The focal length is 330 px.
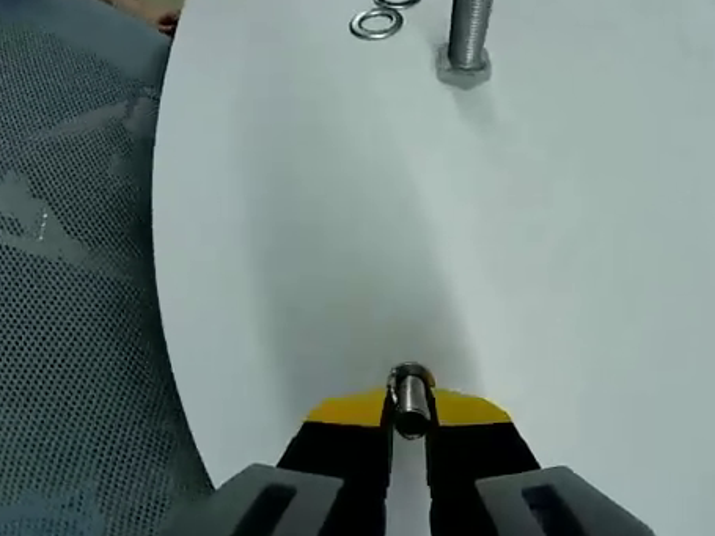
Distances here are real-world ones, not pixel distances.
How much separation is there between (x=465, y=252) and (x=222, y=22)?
0.28 meters

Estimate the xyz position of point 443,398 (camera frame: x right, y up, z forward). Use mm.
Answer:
(27, -43, 99)

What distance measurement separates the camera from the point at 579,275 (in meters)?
0.14

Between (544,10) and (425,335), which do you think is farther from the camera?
(544,10)

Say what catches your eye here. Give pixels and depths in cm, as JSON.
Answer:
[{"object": "upright grey steel threaded stud", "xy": [470, 19], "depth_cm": 11.8}, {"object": "white round-edged desk", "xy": [577, 231], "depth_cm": 13.8}]

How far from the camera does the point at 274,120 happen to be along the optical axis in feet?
0.59

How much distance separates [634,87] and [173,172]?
32.3cm

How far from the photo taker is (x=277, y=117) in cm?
18.1

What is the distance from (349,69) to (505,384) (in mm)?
196

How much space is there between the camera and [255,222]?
0.17 metres

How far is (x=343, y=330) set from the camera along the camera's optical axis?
5.93 inches

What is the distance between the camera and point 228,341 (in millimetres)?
160

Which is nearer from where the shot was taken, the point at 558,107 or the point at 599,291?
the point at 599,291

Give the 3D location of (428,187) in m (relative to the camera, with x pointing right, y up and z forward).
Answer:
(0.034, 0.039, 0.156)

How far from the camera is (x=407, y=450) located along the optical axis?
0.14m

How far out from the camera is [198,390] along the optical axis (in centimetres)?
15.8

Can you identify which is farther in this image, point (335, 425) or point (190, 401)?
point (190, 401)

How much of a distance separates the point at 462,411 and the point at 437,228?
0.09 metres
